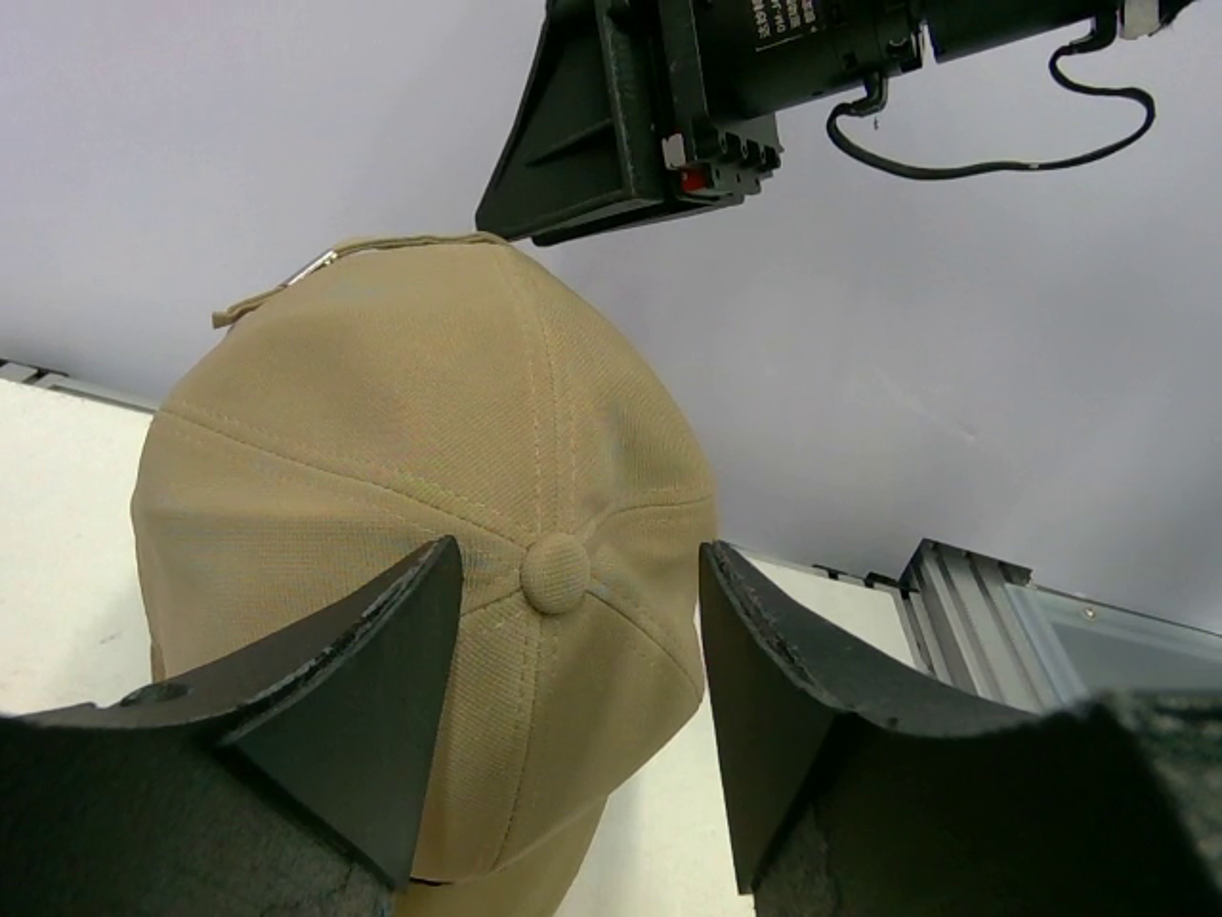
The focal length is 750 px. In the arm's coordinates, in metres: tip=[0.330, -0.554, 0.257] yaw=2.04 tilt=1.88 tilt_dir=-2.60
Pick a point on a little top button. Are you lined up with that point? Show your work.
Little top button: at (558, 562)
Where the gripper would land if it went straight down: (555, 649)
Error right in the image ≈ -0.003 m
Error up in the image ≈ 0.009 m
Image right, in the arm's axes = (cos(yaw), sin(yaw)) = (cos(2.04), sin(2.04)) = (-0.452, 0.892)
Image up, in the arm's axes = (-sin(yaw), cos(yaw)) = (-0.892, -0.452)
Move = error right · image right + error up · image up = -0.003 · (-0.452, 0.892) + 0.009 · (-0.892, -0.452) = (-0.007, -0.007) m
New position = tip + move = (0.330, -0.554) + (-0.007, -0.007) = (0.323, -0.561) m
Distance to move = √((-0.007)² + (-0.007)²) = 0.010 m
Lined up (within 0.02 m)? 0.010 < 0.02, so yes
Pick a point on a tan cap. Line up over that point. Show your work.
Tan cap: at (426, 390)
Where the gripper would land if it went straight down: (555, 649)
Error right in the image ≈ -0.040 m
Error up in the image ≈ 0.032 m
Image right, in the arm's axes = (cos(yaw), sin(yaw)) = (cos(2.04), sin(2.04)) = (-0.452, 0.892)
Image up, in the arm's axes = (-sin(yaw), cos(yaw)) = (-0.892, -0.452)
Move = error right · image right + error up · image up = -0.040 · (-0.452, 0.892) + 0.032 · (-0.892, -0.452) = (-0.010, -0.050) m
New position = tip + move = (0.330, -0.554) + (-0.010, -0.050) = (0.320, -0.604) m
Distance to move = √((-0.010)² + (-0.050)²) = 0.051 m
Lined up already (within 0.02 m)? 0.051 ≥ 0.02, so no
